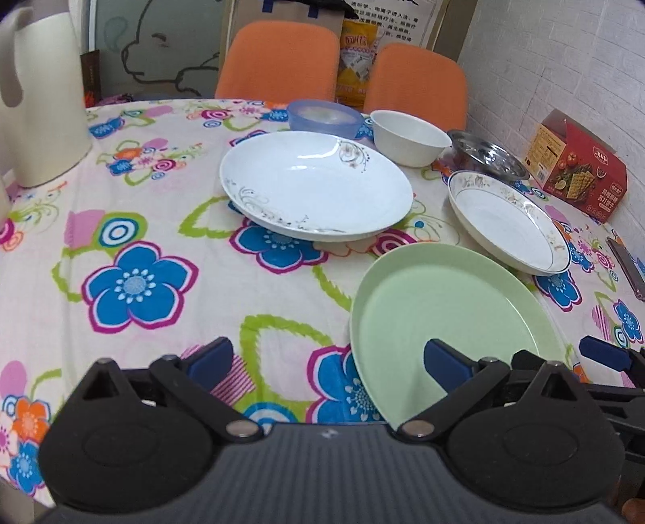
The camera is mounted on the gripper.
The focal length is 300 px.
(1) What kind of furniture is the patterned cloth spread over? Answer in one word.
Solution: Table
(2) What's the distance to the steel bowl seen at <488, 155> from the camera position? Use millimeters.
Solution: 420 millimeters
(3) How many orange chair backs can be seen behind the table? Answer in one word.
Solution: Two
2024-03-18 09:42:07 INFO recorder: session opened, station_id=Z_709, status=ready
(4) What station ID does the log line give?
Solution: The station ID in the log line is Z_709.
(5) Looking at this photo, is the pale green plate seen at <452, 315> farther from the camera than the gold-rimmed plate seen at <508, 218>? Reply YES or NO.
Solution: NO
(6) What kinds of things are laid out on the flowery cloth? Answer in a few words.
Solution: Plates, bowls, a pitcher, a red box
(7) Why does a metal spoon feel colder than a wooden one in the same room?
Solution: Metal conducts heat away from your hand faster than wood does.
